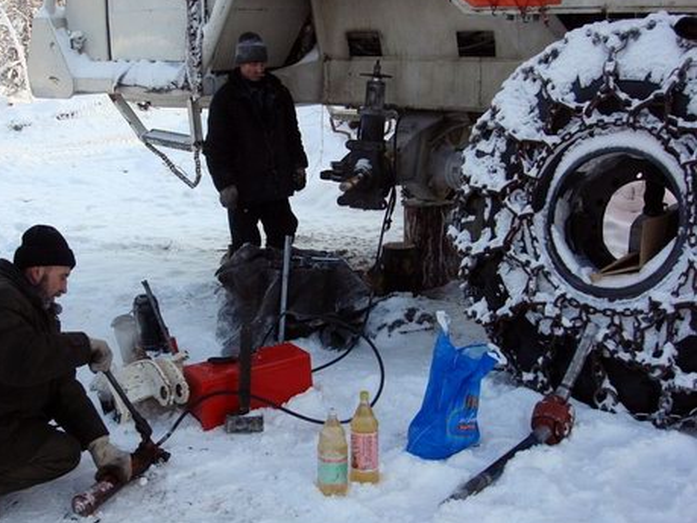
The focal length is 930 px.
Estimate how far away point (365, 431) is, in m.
3.21
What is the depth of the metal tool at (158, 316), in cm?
451.6
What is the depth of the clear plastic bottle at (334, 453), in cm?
315.8
